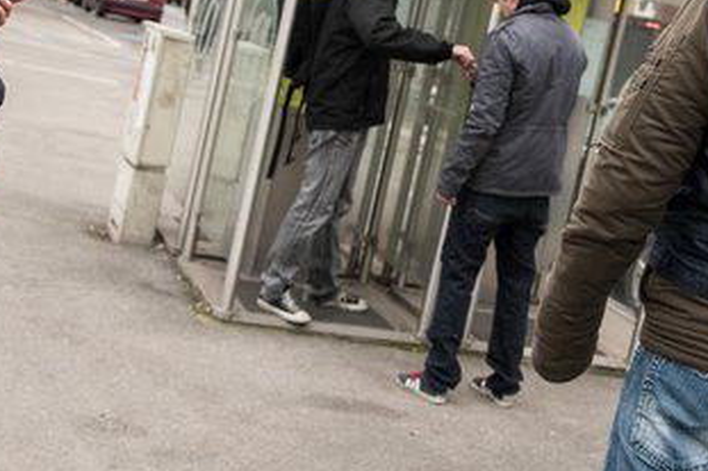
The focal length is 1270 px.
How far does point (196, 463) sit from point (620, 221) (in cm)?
255

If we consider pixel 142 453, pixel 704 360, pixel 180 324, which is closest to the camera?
pixel 704 360

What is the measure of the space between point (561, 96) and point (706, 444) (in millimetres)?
3528

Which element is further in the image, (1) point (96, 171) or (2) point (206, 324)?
(1) point (96, 171)

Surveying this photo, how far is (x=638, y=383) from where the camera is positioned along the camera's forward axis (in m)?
2.35

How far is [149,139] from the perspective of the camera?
7459mm

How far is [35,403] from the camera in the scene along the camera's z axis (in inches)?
186

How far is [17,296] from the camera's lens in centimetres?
601

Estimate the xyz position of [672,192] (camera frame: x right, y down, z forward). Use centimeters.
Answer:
(57, -8, 225)

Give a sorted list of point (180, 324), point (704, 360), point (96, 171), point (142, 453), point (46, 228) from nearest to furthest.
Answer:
1. point (704, 360)
2. point (142, 453)
3. point (180, 324)
4. point (46, 228)
5. point (96, 171)

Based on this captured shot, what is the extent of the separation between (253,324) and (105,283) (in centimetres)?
82

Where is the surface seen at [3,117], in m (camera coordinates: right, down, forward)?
(-3.14, -1.07, 11.58)

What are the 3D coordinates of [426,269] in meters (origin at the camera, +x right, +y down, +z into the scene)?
(0.45, 0.21, 7.89)

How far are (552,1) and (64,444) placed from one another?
2829 mm

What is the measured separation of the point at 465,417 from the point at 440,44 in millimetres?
1746

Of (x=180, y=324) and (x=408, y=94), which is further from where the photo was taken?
(x=408, y=94)

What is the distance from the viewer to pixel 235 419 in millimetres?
4981

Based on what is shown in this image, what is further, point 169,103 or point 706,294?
point 169,103

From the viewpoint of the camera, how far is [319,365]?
5.91 m

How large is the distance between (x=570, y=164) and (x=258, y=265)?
192 centimetres

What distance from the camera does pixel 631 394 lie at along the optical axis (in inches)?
92.8

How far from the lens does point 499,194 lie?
217 inches

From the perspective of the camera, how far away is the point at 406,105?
7727 mm
